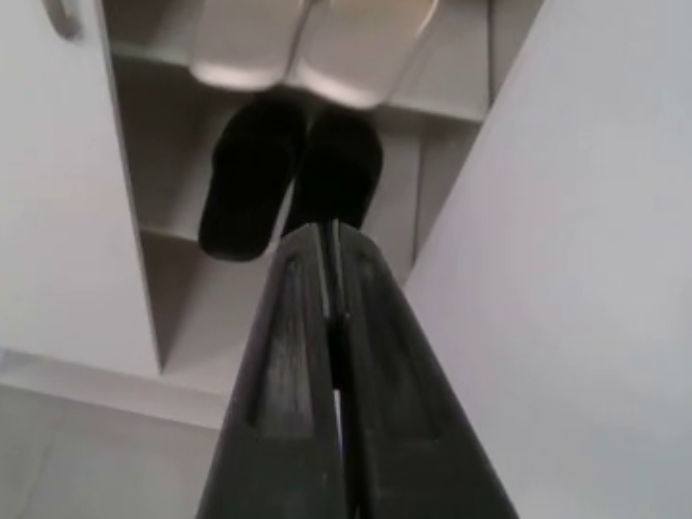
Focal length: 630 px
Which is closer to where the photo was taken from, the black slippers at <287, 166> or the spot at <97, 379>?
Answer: black slippers at <287, 166>
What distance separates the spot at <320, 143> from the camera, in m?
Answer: 0.64
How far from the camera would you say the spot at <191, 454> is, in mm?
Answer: 817
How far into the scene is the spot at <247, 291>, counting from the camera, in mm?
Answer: 817
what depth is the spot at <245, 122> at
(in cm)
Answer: 63
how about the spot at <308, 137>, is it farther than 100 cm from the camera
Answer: no
